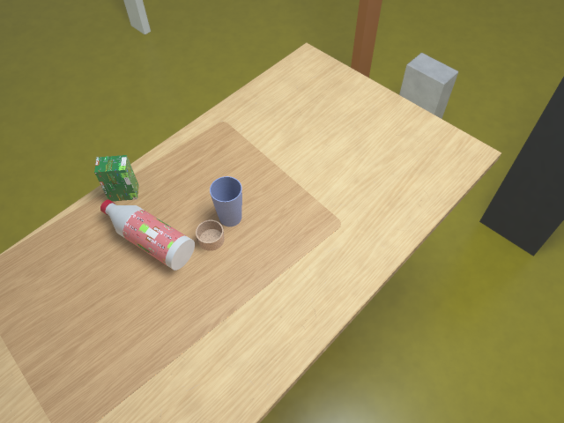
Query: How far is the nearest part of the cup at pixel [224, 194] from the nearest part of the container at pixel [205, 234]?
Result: approximately 12 mm
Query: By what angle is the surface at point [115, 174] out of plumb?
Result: approximately 2 degrees
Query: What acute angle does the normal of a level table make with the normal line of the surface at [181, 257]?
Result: approximately 90 degrees
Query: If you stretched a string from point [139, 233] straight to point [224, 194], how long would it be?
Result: approximately 192 mm
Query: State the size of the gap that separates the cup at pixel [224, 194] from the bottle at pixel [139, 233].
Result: approximately 78 mm
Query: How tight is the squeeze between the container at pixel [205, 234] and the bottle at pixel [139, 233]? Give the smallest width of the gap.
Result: approximately 11 mm
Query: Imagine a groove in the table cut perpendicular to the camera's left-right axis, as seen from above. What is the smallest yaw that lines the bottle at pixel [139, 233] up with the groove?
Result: approximately 55 degrees
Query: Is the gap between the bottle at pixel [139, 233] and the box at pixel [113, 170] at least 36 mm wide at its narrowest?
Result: no
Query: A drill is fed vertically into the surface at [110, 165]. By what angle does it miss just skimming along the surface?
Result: approximately 90 degrees
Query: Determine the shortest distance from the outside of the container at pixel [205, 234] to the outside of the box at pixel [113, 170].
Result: approximately 176 mm
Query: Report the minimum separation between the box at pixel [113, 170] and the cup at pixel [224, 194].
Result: approximately 185 mm
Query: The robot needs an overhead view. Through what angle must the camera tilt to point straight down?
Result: approximately 35 degrees
